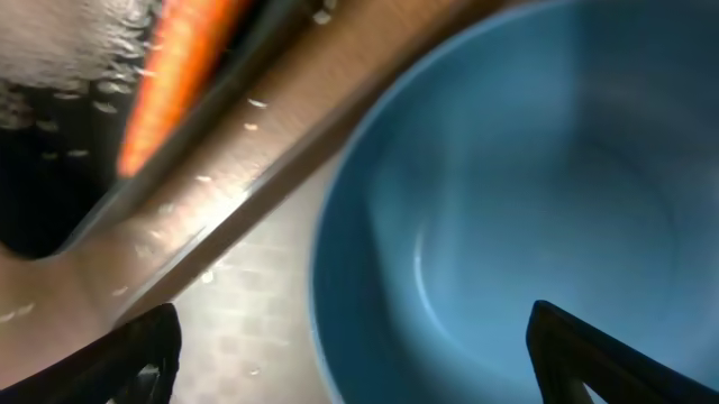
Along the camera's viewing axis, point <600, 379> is 6 cm out.
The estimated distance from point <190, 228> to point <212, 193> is 2 cm.
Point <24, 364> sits 21 cm from the camera.
